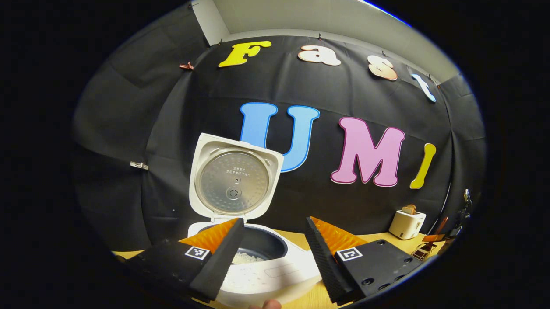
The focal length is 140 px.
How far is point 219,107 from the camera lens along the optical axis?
0.605 meters

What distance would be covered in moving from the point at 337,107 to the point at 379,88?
32.1cm

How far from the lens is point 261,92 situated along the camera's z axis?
0.585 metres

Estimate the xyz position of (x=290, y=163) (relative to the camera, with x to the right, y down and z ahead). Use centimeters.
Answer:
(5.9, 3.9, 54.3)

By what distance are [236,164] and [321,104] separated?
44.4 centimetres

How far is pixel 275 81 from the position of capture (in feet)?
1.922

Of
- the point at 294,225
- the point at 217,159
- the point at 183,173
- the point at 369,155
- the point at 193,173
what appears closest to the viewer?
the point at 193,173

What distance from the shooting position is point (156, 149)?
0.530m

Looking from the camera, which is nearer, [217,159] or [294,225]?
[217,159]

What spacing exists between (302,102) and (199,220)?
871mm

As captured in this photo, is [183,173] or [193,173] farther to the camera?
[183,173]

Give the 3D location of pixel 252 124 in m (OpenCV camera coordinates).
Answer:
(-0.095, -0.143, 0.574)

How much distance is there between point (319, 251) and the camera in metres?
0.079

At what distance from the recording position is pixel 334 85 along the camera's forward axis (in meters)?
0.539

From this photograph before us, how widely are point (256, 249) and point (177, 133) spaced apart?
71.8cm

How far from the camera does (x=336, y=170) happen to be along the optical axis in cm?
52.0

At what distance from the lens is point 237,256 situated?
0.993 feet

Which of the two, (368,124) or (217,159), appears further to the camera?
(368,124)

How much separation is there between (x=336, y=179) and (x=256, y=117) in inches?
17.54

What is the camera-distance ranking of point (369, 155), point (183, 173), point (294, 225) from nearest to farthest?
point (369, 155) < point (294, 225) < point (183, 173)

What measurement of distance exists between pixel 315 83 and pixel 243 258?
822 mm

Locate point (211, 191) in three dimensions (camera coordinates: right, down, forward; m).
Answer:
(-0.170, 0.112, 0.334)

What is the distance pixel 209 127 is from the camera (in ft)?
1.990
